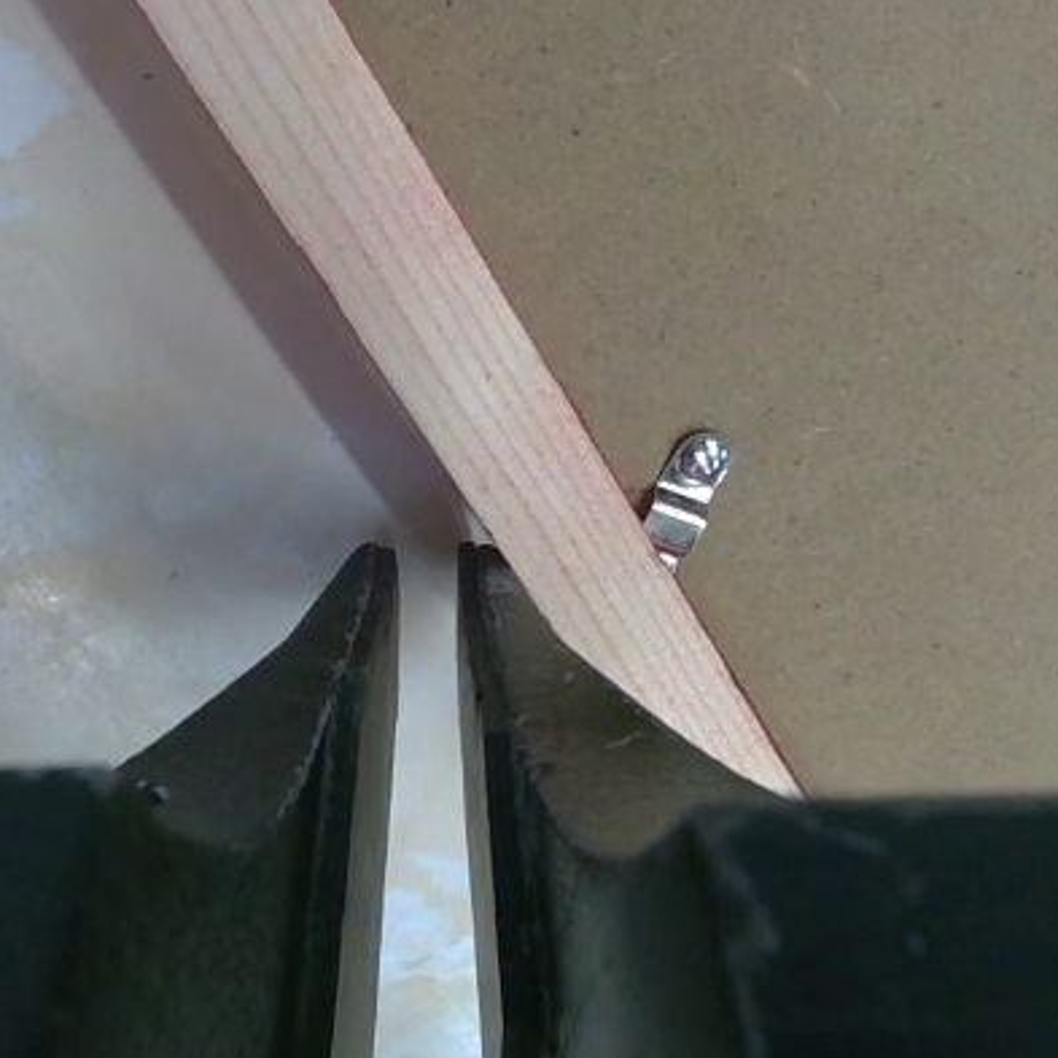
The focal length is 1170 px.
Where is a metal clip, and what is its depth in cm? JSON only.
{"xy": [687, 488], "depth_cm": 14.9}
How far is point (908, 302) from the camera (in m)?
0.145
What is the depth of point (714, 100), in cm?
13.2
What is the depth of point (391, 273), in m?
0.123
